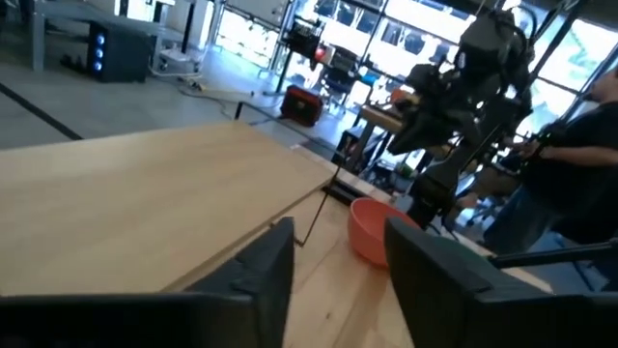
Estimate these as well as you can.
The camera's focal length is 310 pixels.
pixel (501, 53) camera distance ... 42 centimetres.
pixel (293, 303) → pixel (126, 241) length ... 27 centimetres.
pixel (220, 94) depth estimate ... 420 centimetres.
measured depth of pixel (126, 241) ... 23 centimetres.
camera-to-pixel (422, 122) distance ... 48 centimetres.
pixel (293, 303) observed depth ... 44 centimetres.
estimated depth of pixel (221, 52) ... 493 centimetres.
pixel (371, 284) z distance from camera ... 54 centimetres.
